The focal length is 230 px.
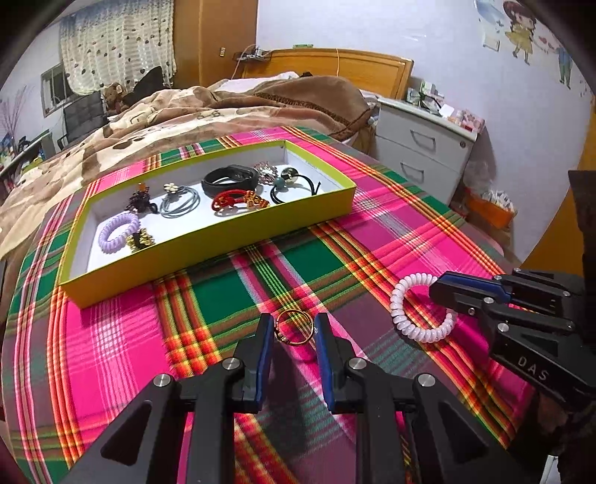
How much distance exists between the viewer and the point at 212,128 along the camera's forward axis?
0.610 metres

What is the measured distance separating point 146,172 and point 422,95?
3.761 ft

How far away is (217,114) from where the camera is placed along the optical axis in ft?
2.549

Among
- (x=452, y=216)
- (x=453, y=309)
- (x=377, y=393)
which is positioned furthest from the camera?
(x=452, y=216)

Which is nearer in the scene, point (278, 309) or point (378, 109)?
point (278, 309)

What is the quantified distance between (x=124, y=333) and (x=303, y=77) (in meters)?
1.063

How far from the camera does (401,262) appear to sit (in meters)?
0.187

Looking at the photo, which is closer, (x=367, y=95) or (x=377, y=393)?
(x=377, y=393)

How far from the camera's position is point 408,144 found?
0.714 meters

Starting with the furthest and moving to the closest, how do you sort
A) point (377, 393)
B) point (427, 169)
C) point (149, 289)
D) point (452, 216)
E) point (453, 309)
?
point (427, 169), point (452, 216), point (149, 289), point (453, 309), point (377, 393)

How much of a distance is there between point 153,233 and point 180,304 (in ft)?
0.303

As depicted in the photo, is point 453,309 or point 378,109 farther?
point 378,109

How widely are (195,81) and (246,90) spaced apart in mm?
763

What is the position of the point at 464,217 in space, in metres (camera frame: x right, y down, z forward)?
(0.786, -0.198, 0.841)

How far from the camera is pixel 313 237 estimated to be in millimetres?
200

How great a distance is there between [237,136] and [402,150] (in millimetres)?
661

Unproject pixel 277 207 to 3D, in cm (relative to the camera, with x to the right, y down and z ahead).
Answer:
(-1.4, -4.1, 17.4)

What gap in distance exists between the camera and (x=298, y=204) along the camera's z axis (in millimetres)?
183

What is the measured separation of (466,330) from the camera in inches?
5.48

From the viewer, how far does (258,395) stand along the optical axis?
65mm

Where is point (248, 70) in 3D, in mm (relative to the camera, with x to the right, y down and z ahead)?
(-411, -1667, 1468)

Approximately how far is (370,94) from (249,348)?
47.13 inches

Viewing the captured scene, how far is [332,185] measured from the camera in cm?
23.6
